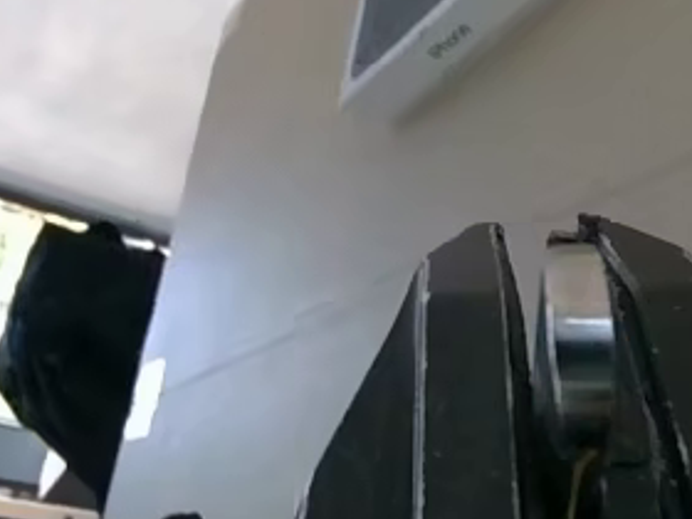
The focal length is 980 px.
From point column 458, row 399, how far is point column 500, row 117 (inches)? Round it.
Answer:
15 in.
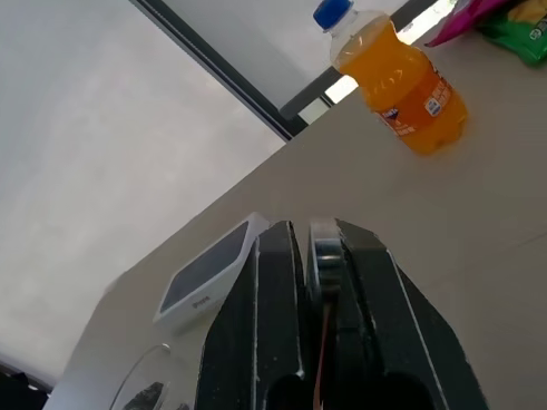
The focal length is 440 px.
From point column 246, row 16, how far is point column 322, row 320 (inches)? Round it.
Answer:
31 in.
